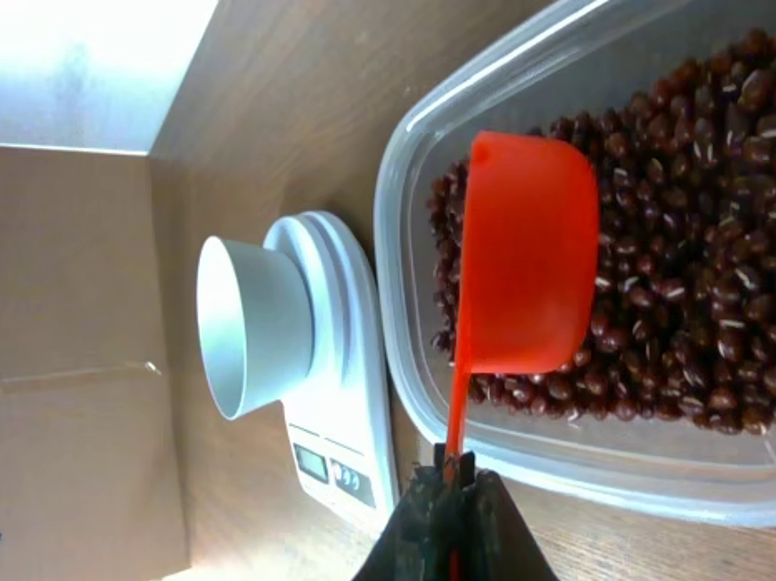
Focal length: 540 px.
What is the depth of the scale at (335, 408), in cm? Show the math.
Physical size ≈ 21.8 cm
Edges: (314, 211), (347, 519)
Apparent size = √((347 - 314)² + (519 - 211)²) = 310 px
Depth = focal length × physical size / apparent size = 540 × 21.8 / 310 = 38.0 cm
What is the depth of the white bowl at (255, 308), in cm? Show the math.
Physical size ≈ 9.9 cm
Edges: (247, 245), (263, 404)
Apparent size = √((263 - 247)² + (404 - 245)²) = 160 px
Depth = focal length × physical size / apparent size = 540 × 9.9 / 160 = 33.4 cm
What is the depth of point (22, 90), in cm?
76.2
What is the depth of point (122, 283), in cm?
101.9
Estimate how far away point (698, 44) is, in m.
0.12
